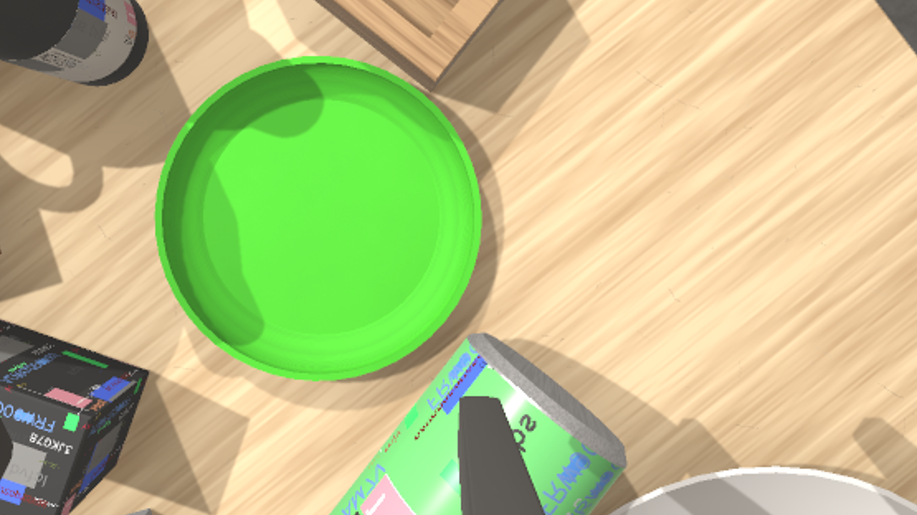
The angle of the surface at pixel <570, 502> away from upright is 61 degrees.
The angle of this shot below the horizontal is 82 degrees.
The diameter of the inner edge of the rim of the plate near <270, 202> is 13 cm.
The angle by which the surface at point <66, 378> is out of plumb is 0 degrees.
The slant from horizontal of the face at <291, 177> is 0 degrees.
